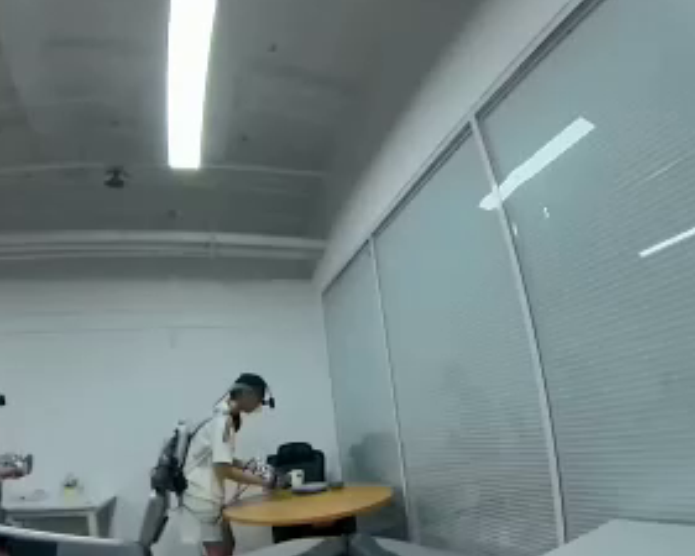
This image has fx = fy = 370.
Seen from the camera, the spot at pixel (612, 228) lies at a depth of 108.7 cm.
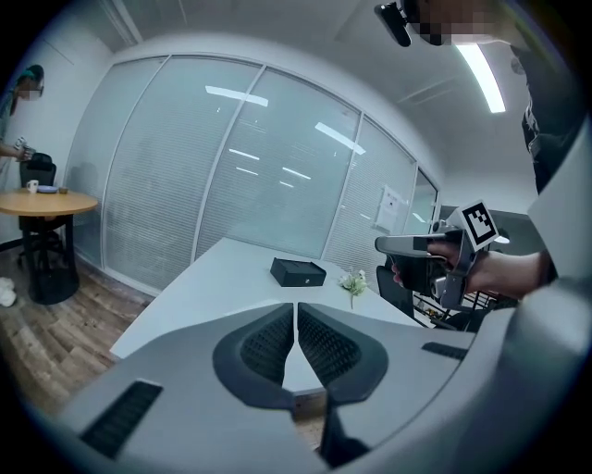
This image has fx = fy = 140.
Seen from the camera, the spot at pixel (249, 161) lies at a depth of 103.4 cm.
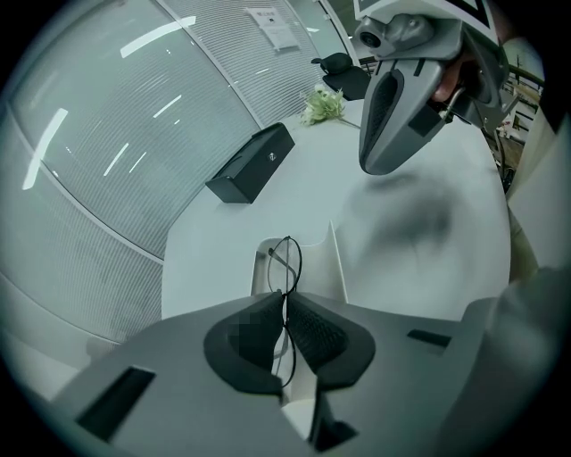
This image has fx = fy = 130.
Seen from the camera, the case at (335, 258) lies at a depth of 14.7 cm.
